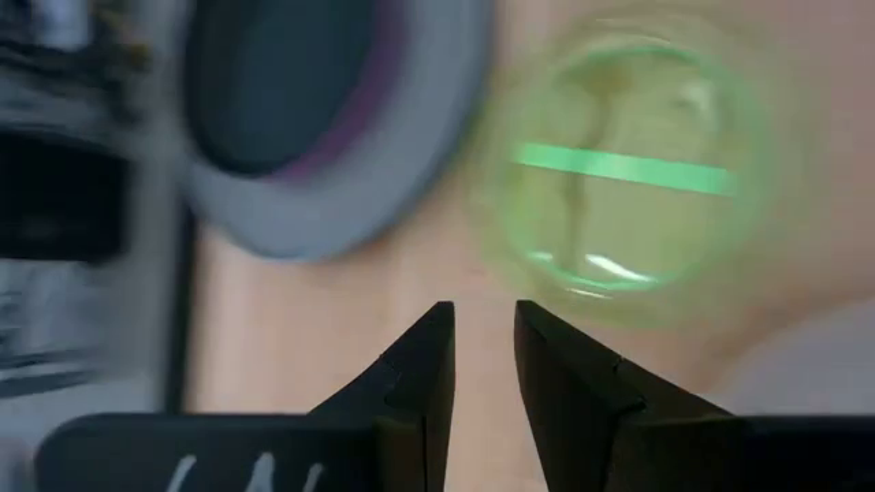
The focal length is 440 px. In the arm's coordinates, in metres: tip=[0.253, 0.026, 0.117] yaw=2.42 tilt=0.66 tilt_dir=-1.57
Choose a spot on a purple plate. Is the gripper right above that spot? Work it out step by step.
Purple plate: at (369, 101)
Where the gripper would land: (577, 317)
Error right in the image ≈ -0.118 m
Error up in the image ≈ 0.133 m
Image right, in the arm's axes = (cos(yaw), sin(yaw)) = (cos(2.42), sin(2.42)) = (-0.751, 0.661)
Image up, in the arm's axes = (-sin(yaw), cos(yaw)) = (-0.661, -0.751)
Move = error right * image right + error up * image up = -0.118 * (-0.751, 0.661) + 0.133 * (-0.661, -0.751) = (0.001, -0.178) m
New position = tip + move = (0.253, 0.026) + (0.001, -0.178) = (0.254, -0.152) m
Distance to move = sqrt(0.001^2 + (-0.178)^2) = 0.178 m
Lined up (within 0.02 m)? 0.178 >= 0.02, so no
